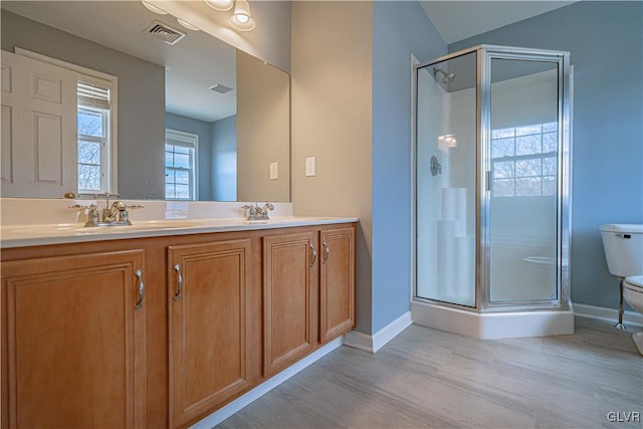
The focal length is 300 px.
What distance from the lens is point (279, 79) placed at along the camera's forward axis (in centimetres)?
219

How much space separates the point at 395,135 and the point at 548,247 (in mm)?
1553

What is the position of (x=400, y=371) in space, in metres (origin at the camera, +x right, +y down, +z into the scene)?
(0.44, 0.87, 1.66)

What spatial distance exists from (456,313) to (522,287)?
2.12 ft

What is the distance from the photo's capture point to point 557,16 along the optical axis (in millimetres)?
2592

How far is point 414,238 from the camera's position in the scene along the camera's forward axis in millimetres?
2436

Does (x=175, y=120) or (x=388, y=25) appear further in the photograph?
(x=388, y=25)

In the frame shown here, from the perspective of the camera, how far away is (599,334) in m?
2.12

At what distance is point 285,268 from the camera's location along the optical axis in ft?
4.81

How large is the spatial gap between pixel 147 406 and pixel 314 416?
0.69 meters

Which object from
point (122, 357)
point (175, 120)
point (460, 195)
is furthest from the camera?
point (460, 195)

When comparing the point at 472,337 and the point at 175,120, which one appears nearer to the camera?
the point at 175,120

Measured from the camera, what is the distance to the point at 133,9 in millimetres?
1424

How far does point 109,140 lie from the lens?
1.35 metres

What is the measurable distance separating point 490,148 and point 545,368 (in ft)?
4.88

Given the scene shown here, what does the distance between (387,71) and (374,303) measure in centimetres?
155

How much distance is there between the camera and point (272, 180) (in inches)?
85.0

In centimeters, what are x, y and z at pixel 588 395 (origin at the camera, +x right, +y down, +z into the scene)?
(127, 86, 142)

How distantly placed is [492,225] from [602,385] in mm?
1147

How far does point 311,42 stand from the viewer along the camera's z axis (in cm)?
213

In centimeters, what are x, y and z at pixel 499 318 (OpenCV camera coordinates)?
(125, 73, 209)

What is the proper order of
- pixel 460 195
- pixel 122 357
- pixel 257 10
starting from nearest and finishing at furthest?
pixel 122 357 < pixel 257 10 < pixel 460 195

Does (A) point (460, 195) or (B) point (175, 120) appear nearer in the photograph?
(B) point (175, 120)
